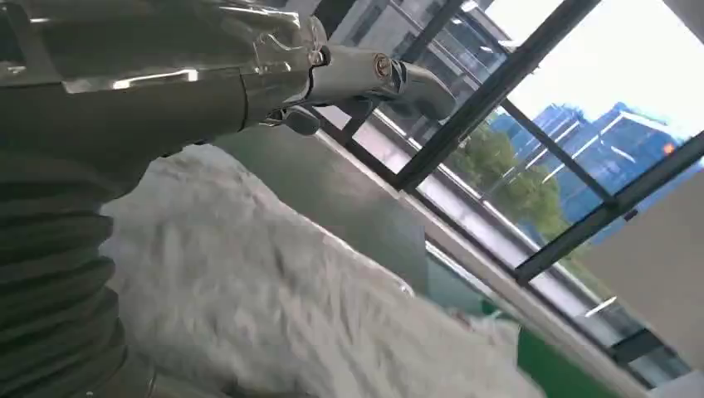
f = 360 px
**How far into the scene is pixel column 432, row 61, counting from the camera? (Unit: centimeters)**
227.0cm

